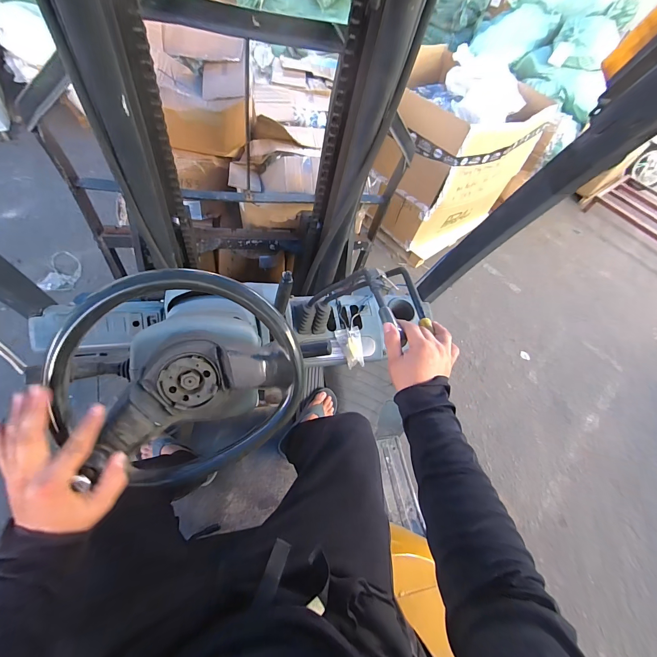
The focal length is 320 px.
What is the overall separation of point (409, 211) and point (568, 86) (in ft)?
4.051

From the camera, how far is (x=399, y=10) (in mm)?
577

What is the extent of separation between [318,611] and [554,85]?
2958mm

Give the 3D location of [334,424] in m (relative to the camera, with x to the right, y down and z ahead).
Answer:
(0.012, 0.196, 0.645)

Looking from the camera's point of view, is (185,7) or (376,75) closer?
(376,75)

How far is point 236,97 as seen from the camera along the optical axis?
1.167 m

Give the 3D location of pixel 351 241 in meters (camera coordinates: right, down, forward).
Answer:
(0.081, -0.313, 1.133)

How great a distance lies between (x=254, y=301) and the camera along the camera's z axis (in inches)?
15.31

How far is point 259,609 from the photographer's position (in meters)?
0.399

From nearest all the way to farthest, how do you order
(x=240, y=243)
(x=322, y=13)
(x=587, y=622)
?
(x=240, y=243) → (x=587, y=622) → (x=322, y=13)

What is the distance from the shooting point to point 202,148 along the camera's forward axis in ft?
4.141

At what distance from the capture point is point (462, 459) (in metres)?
0.376

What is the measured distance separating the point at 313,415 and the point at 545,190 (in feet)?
2.615

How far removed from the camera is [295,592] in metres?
0.417

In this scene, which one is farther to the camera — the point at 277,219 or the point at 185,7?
the point at 277,219

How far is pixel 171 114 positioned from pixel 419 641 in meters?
1.565

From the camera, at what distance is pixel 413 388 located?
423 millimetres

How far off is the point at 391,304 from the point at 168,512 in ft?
2.375

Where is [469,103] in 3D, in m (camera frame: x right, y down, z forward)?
(0.915, -1.459, 2.048)

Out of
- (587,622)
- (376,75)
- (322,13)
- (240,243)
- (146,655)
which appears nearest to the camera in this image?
(146,655)

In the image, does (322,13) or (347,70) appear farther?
(322,13)

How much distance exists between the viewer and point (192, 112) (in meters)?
1.141

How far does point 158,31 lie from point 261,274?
101.9 cm
